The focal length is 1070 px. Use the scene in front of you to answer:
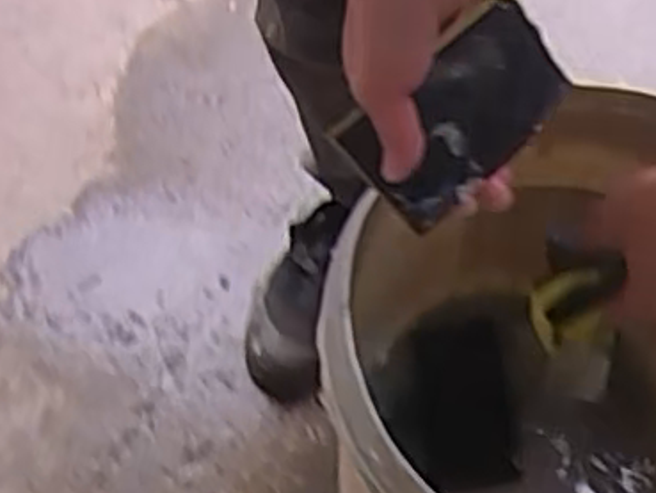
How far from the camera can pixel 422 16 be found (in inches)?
19.85

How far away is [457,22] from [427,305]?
0.375m

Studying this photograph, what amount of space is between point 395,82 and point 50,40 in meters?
0.700

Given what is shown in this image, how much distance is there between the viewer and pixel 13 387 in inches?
37.10

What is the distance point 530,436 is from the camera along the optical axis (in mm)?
819

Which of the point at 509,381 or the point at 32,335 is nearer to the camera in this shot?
the point at 509,381

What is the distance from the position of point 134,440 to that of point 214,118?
0.335 metres

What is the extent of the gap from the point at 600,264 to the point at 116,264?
519 mm

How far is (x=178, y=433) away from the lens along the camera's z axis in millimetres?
923

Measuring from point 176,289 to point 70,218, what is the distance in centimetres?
12.8

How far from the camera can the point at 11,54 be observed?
3.634ft

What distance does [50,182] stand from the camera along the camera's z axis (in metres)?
1.037

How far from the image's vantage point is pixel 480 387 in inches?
32.85

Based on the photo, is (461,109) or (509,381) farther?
(509,381)

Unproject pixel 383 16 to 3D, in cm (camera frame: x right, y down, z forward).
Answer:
(2.6, -10.7, 49.7)

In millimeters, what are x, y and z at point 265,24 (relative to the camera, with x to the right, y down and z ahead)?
(-42, -148, 715)

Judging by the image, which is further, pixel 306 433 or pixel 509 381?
pixel 306 433

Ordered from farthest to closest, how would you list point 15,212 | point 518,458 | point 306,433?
point 15,212 → point 306,433 → point 518,458

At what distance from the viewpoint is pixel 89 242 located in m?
1.005

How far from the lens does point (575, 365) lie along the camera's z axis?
78.4 centimetres

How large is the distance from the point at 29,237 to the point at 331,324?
0.491 meters

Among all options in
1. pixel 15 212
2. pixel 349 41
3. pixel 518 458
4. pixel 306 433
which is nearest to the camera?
pixel 349 41

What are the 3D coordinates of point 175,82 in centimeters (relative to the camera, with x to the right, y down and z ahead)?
(-15.6, -16.7, 109.5)
